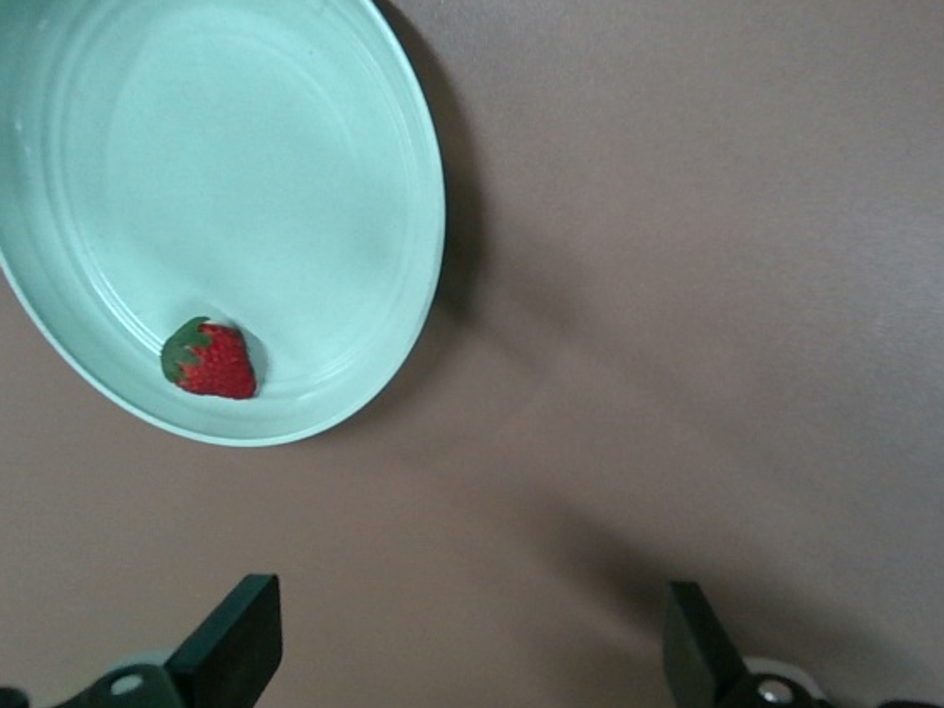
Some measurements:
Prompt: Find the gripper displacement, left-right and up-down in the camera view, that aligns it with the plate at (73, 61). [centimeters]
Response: Just 16.2 cm to the left and 17.4 cm up.

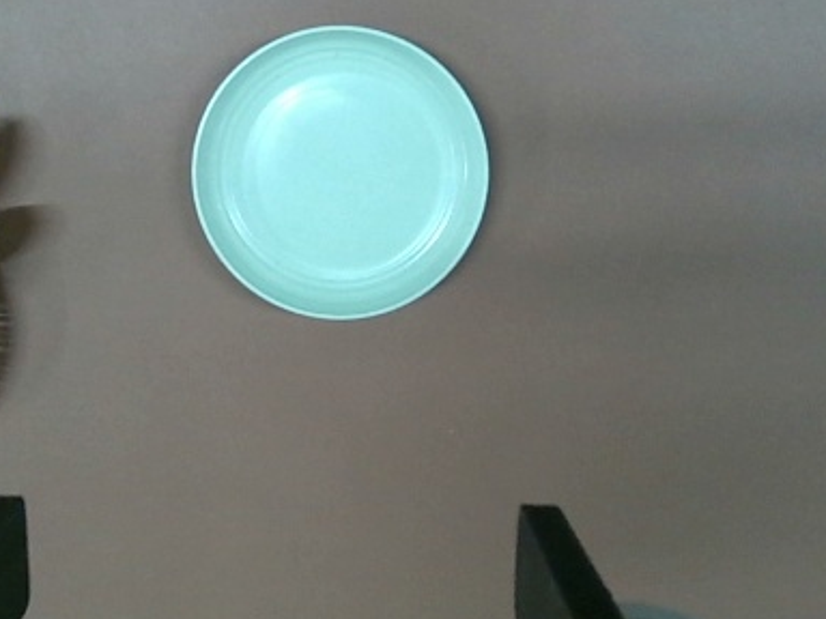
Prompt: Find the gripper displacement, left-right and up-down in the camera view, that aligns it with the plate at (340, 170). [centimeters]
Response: Just 2.0 cm to the right and 7.1 cm up.

